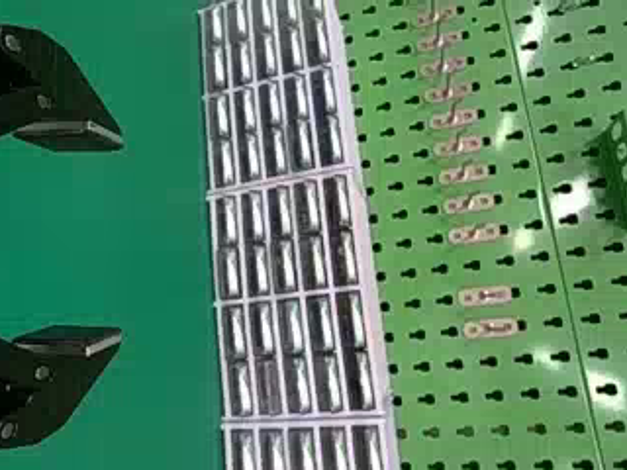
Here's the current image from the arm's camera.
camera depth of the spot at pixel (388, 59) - 76.9 cm
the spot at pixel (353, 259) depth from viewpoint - 56.9 cm
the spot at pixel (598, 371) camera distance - 60.5 cm
